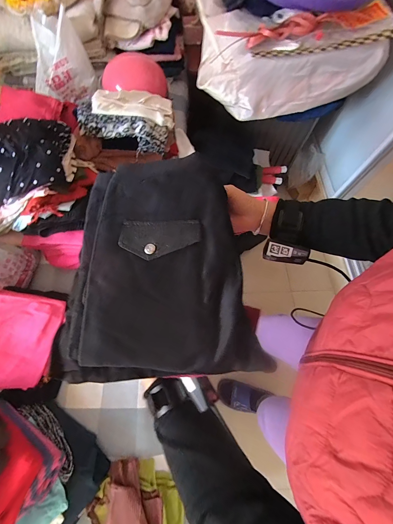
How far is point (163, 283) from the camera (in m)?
0.320
